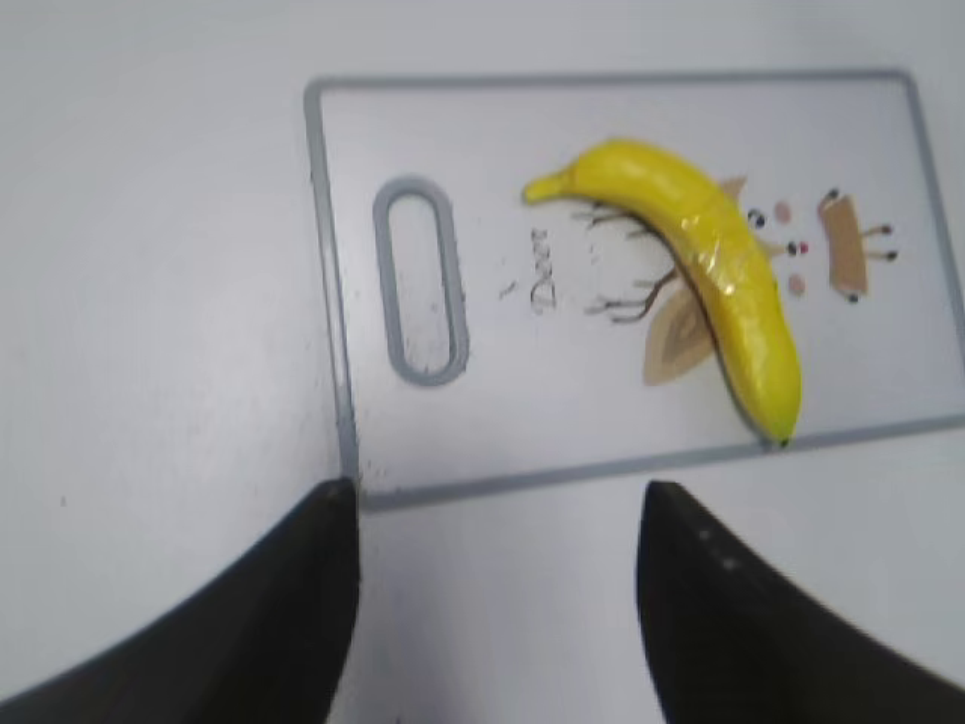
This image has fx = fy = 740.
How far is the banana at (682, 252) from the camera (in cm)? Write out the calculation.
True size: about 14.8 cm
Edge pixels: (583, 154), (800, 368)
Size in the image = sqrt((800 - 583)^2 + (368 - 154)^2) = 305 px
Depth = focal length * true size / size in the image = 740 * 14.8 / 305 = 35.9 cm
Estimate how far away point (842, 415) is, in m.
0.396
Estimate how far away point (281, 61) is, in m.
0.367
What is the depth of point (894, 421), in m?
0.401
